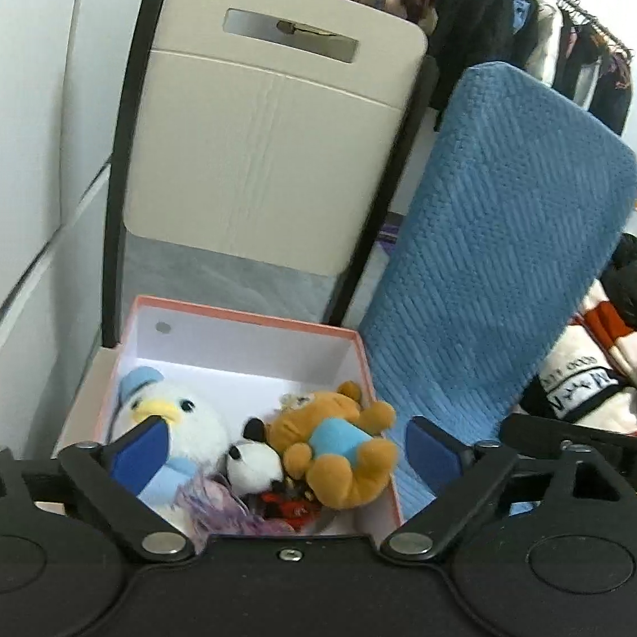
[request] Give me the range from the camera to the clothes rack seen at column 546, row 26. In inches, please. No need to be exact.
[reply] Approximately 38in.
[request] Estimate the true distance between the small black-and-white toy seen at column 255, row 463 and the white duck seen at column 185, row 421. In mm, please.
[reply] Just about 86mm.
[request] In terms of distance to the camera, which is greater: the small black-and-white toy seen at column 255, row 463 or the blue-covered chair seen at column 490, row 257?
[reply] That would be the blue-covered chair.
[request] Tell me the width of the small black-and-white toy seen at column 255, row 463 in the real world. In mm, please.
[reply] It measures about 60mm.
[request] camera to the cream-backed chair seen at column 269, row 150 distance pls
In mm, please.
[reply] It's about 452mm away.
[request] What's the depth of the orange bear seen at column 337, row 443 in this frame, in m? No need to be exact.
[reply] Roughly 0.44m.
